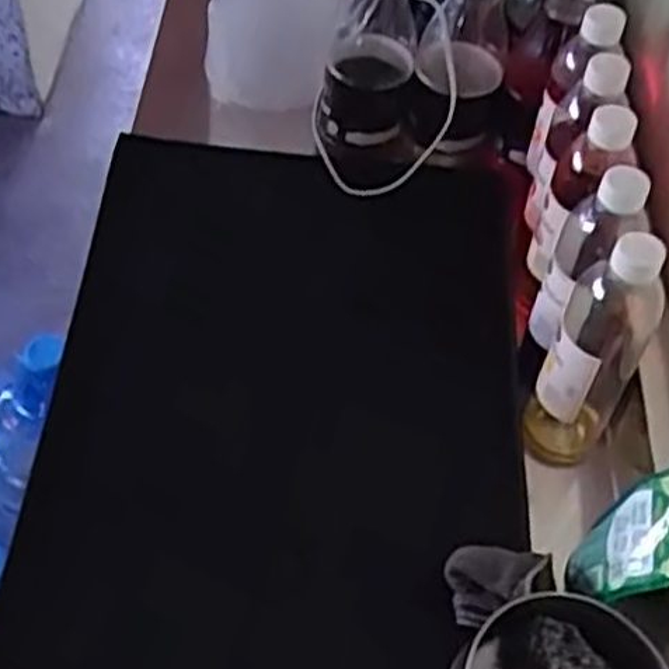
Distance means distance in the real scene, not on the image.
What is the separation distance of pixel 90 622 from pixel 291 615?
0.508ft

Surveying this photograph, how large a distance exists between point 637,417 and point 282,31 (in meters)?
0.494

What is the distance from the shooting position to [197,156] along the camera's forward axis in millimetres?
986

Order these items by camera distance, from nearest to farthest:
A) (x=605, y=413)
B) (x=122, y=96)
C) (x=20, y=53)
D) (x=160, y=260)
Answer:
(x=605, y=413)
(x=160, y=260)
(x=20, y=53)
(x=122, y=96)

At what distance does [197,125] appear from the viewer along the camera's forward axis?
42.58 inches

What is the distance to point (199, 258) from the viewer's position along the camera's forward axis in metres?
0.905

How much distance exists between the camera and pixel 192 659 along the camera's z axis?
0.727m

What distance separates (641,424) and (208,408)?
365 mm

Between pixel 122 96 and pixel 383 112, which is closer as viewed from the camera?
pixel 383 112

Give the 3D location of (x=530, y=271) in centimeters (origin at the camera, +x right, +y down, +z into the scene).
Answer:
(16.6, -5.4, 84.6)

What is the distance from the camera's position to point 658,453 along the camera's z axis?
32.09 inches

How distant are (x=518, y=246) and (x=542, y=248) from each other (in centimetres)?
19.5

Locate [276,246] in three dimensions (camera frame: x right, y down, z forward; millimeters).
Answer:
(-54, -83, 917)

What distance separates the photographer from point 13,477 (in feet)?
4.198

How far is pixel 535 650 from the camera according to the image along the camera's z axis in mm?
668

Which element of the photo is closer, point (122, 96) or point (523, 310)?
point (523, 310)

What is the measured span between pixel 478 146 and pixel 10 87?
1.443 m

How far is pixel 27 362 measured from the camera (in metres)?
1.219

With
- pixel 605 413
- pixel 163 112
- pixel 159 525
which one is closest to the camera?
pixel 159 525

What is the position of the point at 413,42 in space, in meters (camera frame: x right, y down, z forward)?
(0.072, -0.271, 0.914)

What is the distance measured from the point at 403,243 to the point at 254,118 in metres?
0.253

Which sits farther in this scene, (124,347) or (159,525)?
(124,347)

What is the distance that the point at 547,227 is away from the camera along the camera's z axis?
2.646 ft
